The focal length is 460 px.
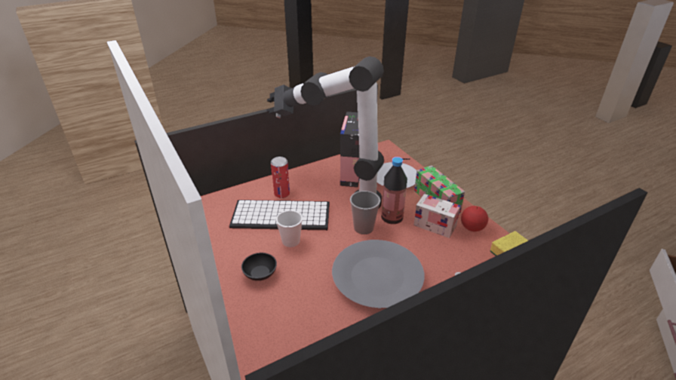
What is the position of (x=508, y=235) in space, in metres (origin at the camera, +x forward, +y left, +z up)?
(1.333, -0.493, -0.132)

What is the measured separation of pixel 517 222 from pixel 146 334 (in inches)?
72.59

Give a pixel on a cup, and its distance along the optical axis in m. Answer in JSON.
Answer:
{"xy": [290, 232], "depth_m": 1.303}

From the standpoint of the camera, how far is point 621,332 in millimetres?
1873

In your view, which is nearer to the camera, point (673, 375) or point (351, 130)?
point (351, 130)

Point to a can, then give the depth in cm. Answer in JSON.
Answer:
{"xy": [280, 177], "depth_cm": 148.0}

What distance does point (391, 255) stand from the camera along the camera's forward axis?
130.8cm

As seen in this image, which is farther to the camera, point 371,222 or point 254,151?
point 254,151

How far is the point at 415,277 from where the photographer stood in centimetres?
123.3

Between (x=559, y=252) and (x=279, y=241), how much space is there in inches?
29.78

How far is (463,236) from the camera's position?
1387 millimetres

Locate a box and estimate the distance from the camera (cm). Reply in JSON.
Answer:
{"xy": [349, 150], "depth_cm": 150.0}

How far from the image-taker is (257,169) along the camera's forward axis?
5.710 feet

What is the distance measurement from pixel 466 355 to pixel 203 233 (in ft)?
2.036

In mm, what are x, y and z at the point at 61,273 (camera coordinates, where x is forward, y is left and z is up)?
(2128, 1272, -384)

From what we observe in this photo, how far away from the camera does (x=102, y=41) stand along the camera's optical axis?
234.0 cm

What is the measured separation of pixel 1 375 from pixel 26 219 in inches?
38.64

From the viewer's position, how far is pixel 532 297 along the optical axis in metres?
0.986

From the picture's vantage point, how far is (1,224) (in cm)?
240.3

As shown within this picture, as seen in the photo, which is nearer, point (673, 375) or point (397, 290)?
point (397, 290)
